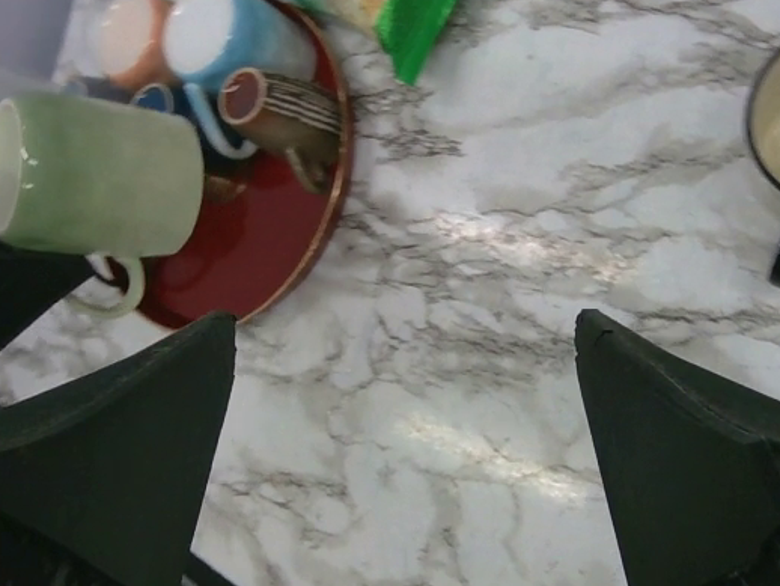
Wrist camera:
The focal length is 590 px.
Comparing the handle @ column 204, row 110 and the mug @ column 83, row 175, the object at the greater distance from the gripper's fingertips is the handle.
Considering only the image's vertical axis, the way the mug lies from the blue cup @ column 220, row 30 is down.
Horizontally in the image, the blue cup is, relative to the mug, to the right.
